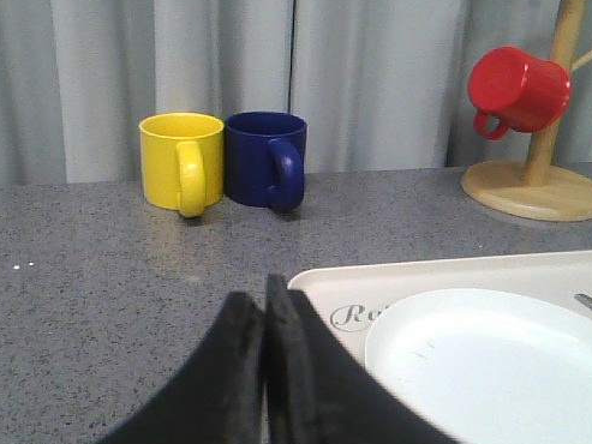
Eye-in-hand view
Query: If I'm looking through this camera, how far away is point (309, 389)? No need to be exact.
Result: Around 81 mm.
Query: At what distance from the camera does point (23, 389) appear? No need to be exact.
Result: Around 369 mm.
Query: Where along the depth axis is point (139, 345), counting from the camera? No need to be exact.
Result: Around 413 mm.
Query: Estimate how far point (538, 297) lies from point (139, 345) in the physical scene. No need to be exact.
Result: Around 313 mm.
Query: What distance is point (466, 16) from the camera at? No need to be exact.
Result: Around 658 mm.
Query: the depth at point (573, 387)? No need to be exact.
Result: Around 394 mm.
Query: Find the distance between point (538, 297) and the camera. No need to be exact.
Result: Around 489 mm.
